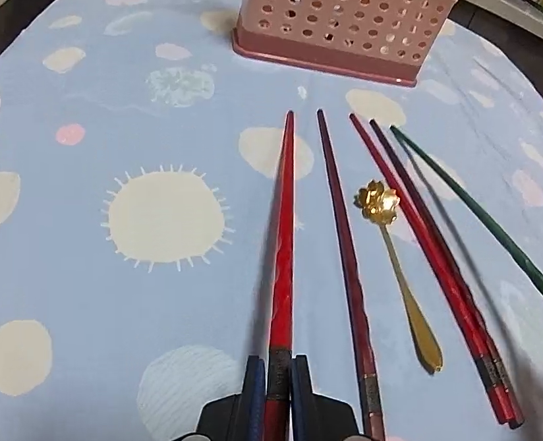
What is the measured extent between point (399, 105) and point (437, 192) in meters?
0.11

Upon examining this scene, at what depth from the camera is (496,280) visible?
22.7 cm

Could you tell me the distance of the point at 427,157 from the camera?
28.4cm

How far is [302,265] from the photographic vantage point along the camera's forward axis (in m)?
0.20

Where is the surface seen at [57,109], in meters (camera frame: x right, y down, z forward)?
(-0.141, -0.077, 0.235)

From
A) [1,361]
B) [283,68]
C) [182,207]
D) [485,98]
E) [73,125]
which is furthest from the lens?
[485,98]

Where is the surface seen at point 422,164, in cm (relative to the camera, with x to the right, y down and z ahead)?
(11.2, -4.3, 28.5)

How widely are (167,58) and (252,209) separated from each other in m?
0.17

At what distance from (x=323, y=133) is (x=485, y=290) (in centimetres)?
15.0

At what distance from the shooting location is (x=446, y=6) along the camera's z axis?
30.7cm

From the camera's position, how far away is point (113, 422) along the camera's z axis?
0.13m

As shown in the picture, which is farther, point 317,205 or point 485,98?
point 485,98

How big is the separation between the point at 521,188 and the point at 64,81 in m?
0.38

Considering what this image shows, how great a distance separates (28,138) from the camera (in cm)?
21.5

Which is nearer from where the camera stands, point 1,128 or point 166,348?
point 166,348

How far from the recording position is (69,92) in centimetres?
24.8

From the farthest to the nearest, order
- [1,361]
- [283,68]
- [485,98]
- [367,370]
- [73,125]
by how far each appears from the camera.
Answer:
[485,98]
[283,68]
[73,125]
[367,370]
[1,361]

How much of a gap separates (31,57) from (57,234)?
0.19 meters

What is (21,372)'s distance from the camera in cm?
13.5

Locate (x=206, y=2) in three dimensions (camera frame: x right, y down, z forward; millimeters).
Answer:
(-70, -239, 395)

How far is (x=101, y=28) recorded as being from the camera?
1.031 ft

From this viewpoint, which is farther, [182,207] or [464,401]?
[182,207]
